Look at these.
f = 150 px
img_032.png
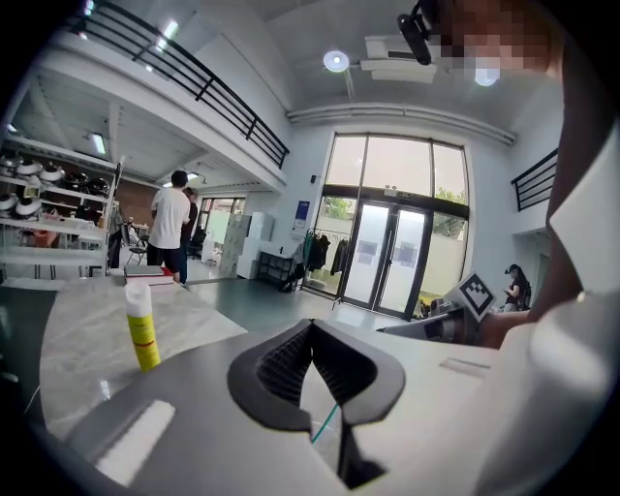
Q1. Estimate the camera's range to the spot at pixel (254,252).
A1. Roughly 3.30 meters.

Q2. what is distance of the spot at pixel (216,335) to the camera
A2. Roughly 0.43 meters.

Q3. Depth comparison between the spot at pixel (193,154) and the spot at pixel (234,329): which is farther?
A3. The spot at pixel (193,154).

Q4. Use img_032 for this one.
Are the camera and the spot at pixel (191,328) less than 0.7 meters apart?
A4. Yes.

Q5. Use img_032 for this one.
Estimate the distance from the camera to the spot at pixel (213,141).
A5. Roughly 1.80 meters.

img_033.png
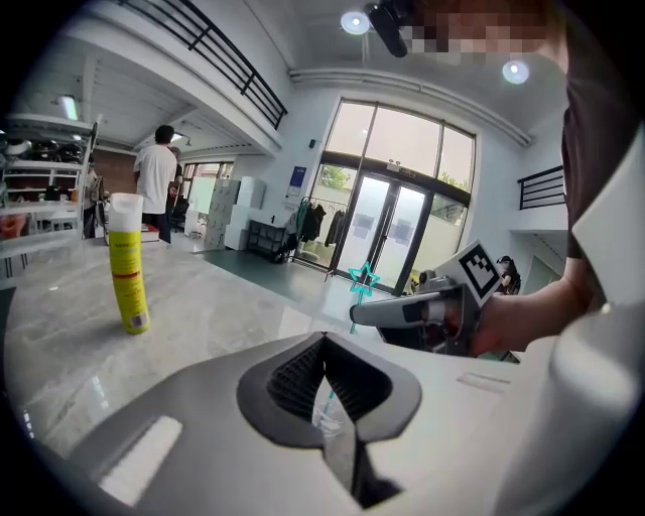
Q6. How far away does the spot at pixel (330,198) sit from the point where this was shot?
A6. Roughly 3.32 meters.

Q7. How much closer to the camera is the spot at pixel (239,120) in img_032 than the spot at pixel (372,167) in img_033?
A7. 0.73 meters.

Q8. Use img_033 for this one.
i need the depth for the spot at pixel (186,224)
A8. Roughly 3.69 meters.

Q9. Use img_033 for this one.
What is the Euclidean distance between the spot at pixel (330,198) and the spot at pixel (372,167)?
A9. Roughly 1.15 meters.

